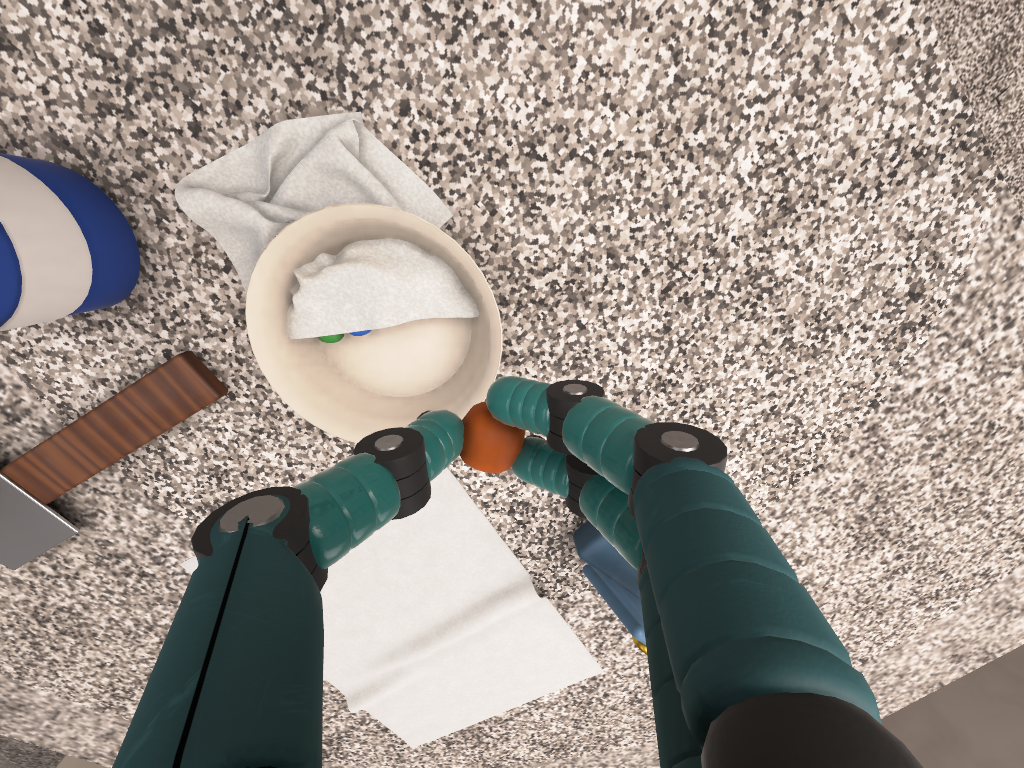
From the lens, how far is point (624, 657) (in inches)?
21.75

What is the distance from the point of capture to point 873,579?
0.519 m

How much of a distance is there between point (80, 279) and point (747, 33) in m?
0.523

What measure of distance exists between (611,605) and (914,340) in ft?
1.340

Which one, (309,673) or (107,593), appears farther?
(107,593)

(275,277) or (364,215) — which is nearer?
(364,215)

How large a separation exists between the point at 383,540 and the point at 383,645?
0.186 metres

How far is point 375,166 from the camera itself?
0.301 metres

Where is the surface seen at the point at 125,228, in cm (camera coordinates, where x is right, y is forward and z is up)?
(-30.8, 30.1, 12.4)

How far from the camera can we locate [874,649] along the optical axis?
1.897 feet

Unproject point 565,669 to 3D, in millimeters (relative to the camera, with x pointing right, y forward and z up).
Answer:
(79, 554, -420)

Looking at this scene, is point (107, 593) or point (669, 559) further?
point (107, 593)

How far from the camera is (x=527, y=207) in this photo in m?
0.320

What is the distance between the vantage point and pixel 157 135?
0.288 m

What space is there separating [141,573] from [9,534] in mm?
120

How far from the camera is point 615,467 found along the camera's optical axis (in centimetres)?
8.2

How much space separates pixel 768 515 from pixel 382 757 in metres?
0.707

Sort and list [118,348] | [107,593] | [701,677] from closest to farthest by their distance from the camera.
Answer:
1. [701,677]
2. [118,348]
3. [107,593]

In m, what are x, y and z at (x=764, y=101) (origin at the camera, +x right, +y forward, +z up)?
(0.202, 0.301, 0.226)

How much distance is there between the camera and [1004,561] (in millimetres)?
520

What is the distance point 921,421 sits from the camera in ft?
1.394

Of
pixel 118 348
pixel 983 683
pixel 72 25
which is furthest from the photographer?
pixel 983 683

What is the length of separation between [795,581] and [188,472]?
519 mm
